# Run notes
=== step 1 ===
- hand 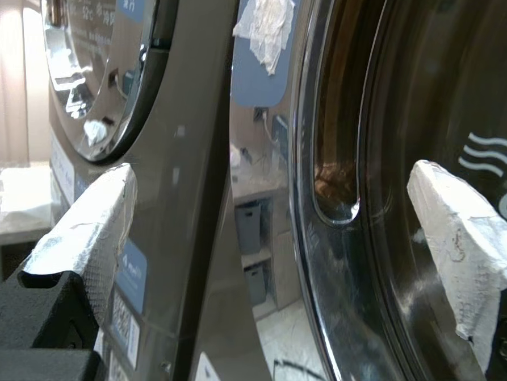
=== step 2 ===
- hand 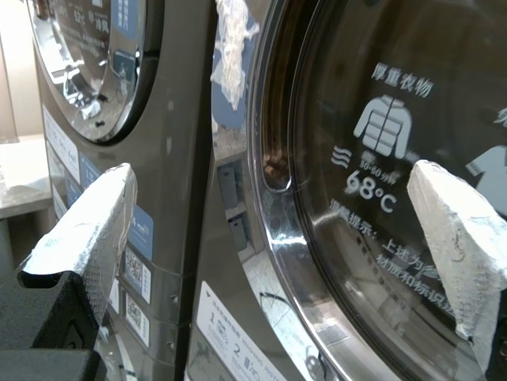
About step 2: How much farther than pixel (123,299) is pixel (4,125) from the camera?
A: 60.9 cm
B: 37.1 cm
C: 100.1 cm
A
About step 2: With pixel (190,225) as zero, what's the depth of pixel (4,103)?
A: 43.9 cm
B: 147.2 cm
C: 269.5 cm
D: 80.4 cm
D
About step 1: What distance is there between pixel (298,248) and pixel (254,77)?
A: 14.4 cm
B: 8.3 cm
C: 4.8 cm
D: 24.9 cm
B
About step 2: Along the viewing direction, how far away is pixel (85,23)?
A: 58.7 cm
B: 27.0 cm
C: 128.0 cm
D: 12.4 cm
A
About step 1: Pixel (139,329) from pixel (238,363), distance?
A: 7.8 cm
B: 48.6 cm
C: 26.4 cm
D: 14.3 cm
C
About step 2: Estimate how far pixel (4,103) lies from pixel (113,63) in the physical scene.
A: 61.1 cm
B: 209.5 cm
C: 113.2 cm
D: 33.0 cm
C
